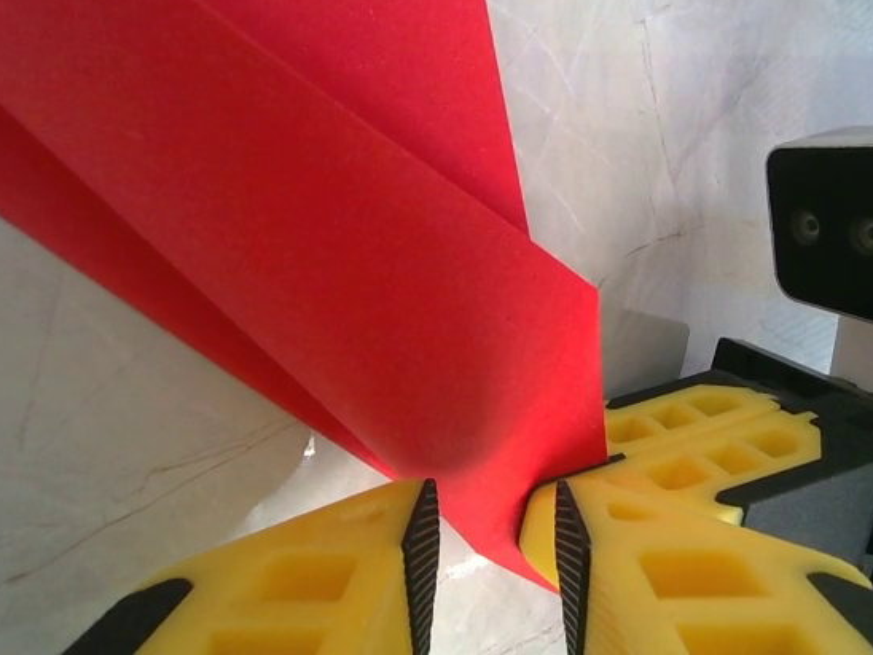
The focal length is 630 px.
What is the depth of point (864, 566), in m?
0.128
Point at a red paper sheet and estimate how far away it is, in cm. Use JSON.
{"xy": [395, 297], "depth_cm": 9.4}
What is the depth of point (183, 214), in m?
0.073
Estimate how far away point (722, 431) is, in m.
0.135
